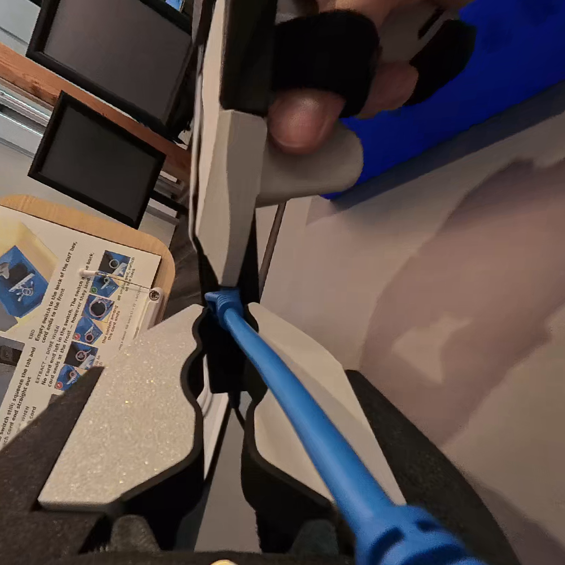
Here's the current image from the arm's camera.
(1) Depth estimate for the surface at column 532, row 112, please.
Solution: Approximately 298mm.
(2) Range to the surface at column 418, row 452?
Solution: Approximately 75mm.
(3) Which is closer to the camera if you compare the surface at column 449, row 155 and the surface at column 230, row 233?
Solution: The surface at column 230, row 233.
(4) How long would a straight line from the surface at column 230, row 233 to the surface at column 449, row 155 be?
Solution: Approximately 276mm.
(5) Estimate how far from the lens the surface at column 535, row 299 is.
Solution: Approximately 236mm.
(6) What's the depth to the surface at column 14, row 18?
Solution: Approximately 4192mm.
(7) Is the surface at column 189, row 23 in excess of 2000mm from the lens? Answer yes or no.
Solution: No.
(8) Please determine how far apart the surface at column 14, row 18 and the surface at column 418, row 452 are.
Solution: Approximately 6005mm.
